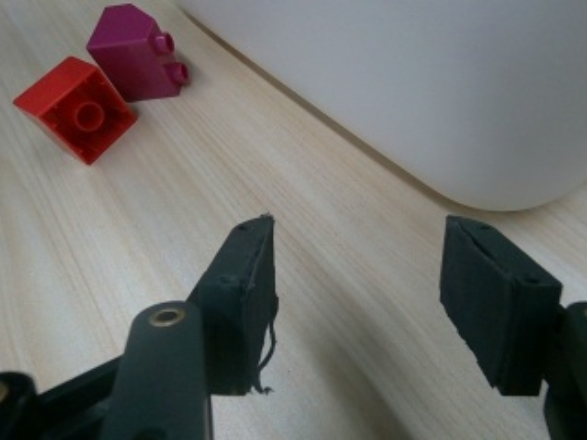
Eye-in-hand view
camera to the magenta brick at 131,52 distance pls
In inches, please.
7 inches from the camera.
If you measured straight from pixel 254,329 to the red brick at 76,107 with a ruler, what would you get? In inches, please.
6 inches
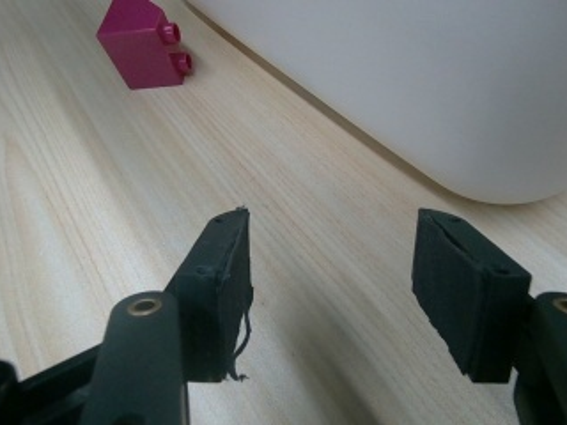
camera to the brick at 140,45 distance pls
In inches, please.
7 inches from the camera.
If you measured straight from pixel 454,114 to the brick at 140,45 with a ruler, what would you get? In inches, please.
6 inches
